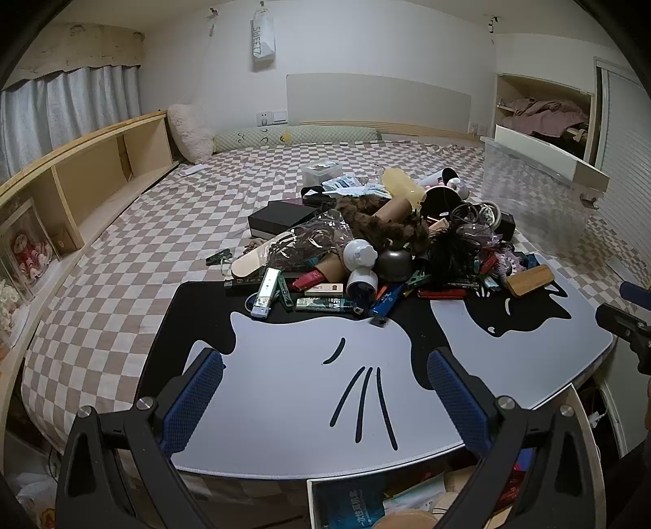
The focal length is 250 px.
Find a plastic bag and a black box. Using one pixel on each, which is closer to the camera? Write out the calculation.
Plastic bag: pixel (308, 241), depth ≈ 38.1 cm
Black box: pixel (279, 215), depth ≈ 48.4 cm
Comparison: 38.1 < 48.4
Answer: plastic bag
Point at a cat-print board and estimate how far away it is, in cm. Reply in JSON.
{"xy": [317, 395], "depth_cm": 24.1}
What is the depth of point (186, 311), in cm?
33.0
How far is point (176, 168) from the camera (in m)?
0.963
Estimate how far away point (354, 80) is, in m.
1.054
